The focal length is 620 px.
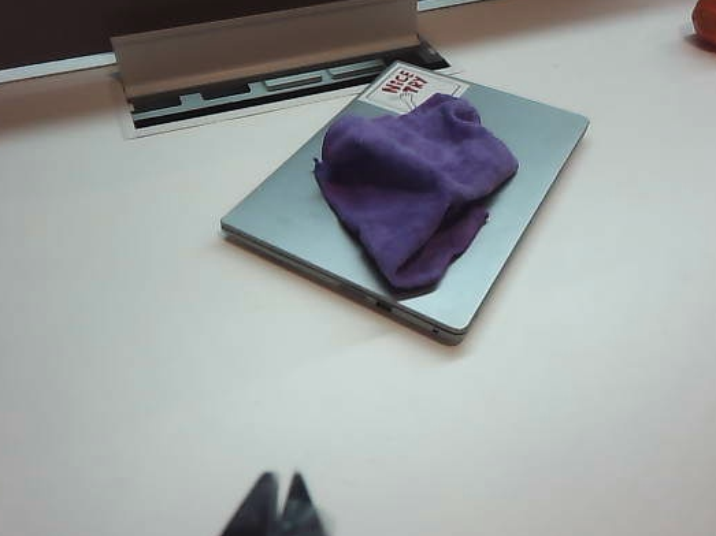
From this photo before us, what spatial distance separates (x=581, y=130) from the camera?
0.63m

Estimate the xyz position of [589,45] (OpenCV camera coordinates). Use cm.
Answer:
(29.2, -28.1, 78.7)

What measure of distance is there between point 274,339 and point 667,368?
289 mm

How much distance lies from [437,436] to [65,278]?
0.32 m

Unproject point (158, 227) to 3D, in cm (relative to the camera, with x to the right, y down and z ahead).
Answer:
(-17.8, -3.6, 54.8)

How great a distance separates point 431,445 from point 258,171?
319 mm

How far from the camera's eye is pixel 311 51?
0.76 meters

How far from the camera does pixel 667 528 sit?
15.15 inches

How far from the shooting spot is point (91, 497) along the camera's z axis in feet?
1.26

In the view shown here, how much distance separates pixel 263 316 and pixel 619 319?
0.28 metres

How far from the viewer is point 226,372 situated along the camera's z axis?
44.8 centimetres

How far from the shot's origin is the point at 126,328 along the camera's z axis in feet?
1.55

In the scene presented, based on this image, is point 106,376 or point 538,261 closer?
point 106,376

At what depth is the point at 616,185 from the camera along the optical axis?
603 mm

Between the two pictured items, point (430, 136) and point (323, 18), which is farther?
point (323, 18)

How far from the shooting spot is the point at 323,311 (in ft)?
1.61

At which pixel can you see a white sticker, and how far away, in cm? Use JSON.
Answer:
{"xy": [410, 85], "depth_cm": 67.9}

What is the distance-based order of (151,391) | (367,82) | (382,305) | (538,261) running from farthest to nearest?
(367,82), (538,261), (382,305), (151,391)
